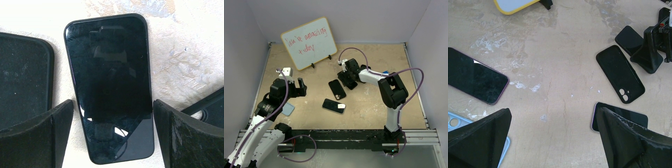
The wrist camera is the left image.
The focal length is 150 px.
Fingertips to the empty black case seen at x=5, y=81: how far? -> 0.103 metres, roughly.
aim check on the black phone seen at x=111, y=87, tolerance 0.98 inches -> Yes.
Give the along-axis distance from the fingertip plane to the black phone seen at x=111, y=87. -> Approximately 0.007 metres.
